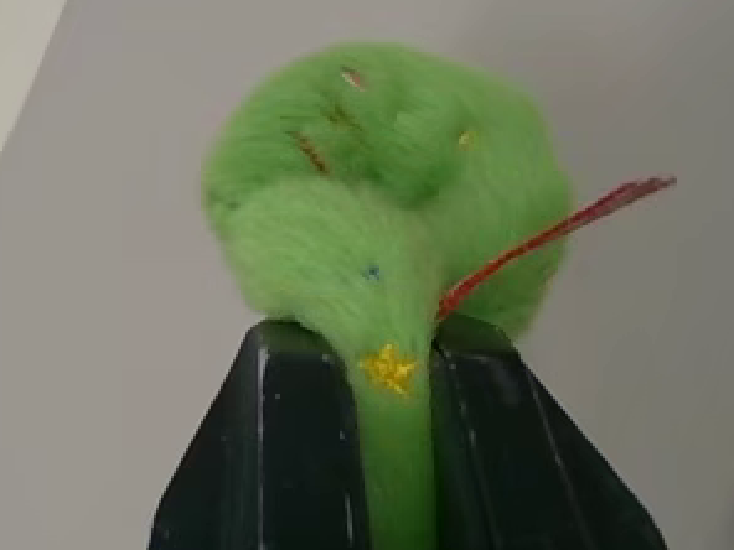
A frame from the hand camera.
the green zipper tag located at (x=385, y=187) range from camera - 10.0 centimeters
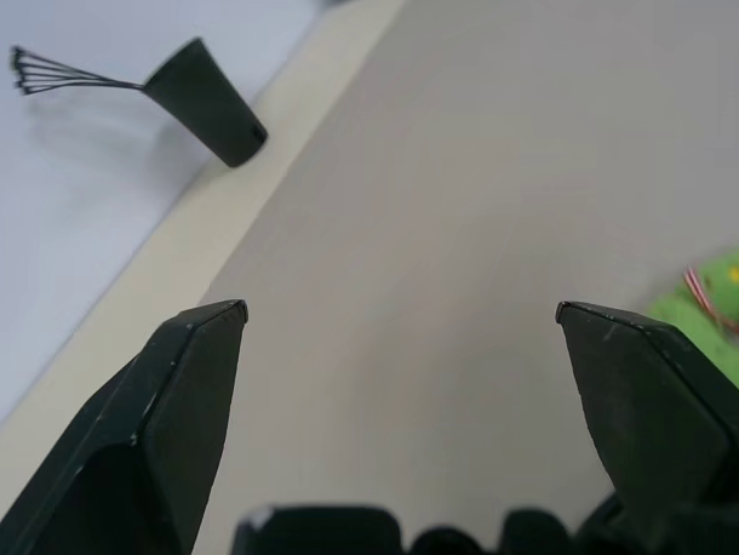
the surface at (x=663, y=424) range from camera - 7.0 centimeters
